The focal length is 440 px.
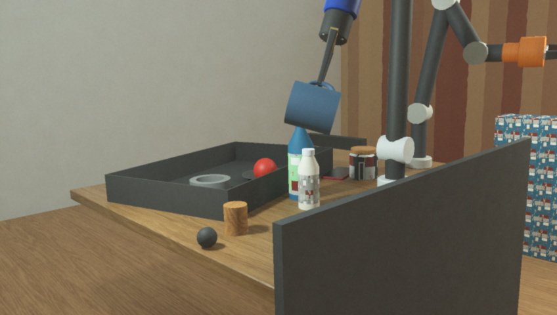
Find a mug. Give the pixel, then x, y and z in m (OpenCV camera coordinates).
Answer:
(312,106), at (0.066, -0.098, 0.852)

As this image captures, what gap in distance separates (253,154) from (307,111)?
811 millimetres

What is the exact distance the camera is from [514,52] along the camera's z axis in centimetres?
126.6

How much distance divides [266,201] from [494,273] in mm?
699

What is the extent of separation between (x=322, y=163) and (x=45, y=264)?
180.0cm

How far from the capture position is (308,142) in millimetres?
1127

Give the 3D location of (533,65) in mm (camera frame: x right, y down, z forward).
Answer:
(719, -261, 1253)

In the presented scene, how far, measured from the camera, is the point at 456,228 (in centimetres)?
105.1

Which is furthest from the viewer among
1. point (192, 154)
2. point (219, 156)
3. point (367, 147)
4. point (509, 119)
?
point (509, 119)

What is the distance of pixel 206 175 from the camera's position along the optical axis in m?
1.236

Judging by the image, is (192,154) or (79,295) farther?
(79,295)

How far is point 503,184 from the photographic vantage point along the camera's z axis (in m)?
1.230

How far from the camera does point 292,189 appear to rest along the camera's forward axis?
115.0 cm

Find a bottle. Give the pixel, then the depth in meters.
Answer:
(308, 180), 1.052 meters

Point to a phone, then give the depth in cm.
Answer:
[337, 174], 139.4 cm

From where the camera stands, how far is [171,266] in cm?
234.0

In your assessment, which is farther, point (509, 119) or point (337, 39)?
point (509, 119)

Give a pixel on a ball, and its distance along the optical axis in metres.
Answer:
(207,237), 0.833 metres

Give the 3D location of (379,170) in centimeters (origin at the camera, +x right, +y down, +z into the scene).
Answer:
(33.6, 4.2, 146.9)

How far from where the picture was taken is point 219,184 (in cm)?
115.3

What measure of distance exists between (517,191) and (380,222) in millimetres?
721
